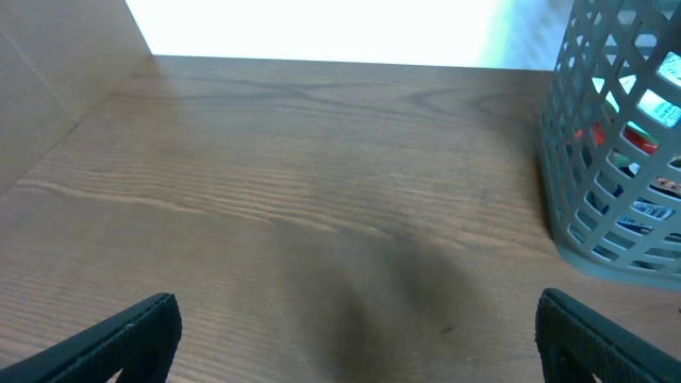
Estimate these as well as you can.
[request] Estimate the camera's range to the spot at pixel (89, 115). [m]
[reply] approximately 0.56m
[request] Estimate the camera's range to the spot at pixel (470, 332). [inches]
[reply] approximately 12in
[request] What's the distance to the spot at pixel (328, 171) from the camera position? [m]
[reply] approximately 0.44m
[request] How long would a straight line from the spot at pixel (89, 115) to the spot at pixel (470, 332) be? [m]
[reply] approximately 0.64m
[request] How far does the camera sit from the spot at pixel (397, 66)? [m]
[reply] approximately 0.59m
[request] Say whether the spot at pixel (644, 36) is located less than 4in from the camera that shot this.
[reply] no
